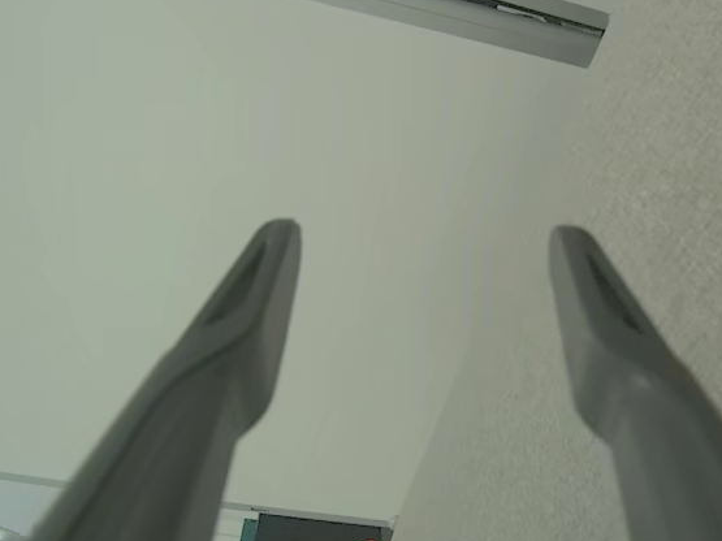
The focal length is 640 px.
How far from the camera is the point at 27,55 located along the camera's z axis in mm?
698

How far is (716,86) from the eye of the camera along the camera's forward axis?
21.9cm

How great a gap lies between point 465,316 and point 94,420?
644 millimetres

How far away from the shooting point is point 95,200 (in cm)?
81.9

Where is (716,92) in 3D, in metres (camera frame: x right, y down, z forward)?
(0.132, -0.066, 0.218)

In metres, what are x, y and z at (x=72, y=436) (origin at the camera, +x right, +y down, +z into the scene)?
(-0.481, 0.274, 1.149)

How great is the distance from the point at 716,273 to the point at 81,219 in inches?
31.30

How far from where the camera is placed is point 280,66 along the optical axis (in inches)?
26.87

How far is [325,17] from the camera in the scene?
643 mm

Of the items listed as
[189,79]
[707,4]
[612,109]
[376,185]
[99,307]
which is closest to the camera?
[707,4]

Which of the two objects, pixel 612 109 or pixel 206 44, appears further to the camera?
pixel 206 44

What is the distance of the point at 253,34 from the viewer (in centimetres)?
66.1

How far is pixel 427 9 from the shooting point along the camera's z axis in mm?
631

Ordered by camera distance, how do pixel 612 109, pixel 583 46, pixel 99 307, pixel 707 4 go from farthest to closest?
pixel 99 307
pixel 583 46
pixel 612 109
pixel 707 4

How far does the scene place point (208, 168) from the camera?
30.57 inches

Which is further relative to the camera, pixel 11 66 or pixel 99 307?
pixel 99 307

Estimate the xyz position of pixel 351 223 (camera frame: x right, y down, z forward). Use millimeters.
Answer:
(-11, -63, 814)

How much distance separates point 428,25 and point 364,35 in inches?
2.68

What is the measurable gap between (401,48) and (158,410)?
0.64 meters

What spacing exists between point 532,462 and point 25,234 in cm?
75.9

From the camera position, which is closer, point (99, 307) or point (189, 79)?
point (189, 79)

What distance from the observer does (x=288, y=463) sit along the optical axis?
117.9 centimetres

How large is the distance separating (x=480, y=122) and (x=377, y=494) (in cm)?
80.0
